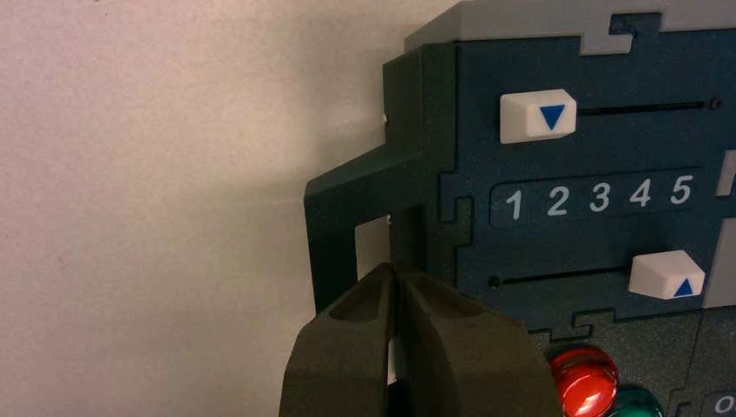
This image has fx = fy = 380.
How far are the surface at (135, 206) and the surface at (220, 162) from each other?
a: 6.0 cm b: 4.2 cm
b
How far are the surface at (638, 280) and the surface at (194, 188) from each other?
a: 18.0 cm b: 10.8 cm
a
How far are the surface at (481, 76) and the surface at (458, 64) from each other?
0.8 cm
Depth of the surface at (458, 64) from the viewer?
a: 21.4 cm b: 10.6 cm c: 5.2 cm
b
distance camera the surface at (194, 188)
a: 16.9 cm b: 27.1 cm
a
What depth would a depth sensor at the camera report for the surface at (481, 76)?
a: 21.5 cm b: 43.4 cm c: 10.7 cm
c
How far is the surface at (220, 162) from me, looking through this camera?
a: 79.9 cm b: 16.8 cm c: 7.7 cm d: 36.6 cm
b
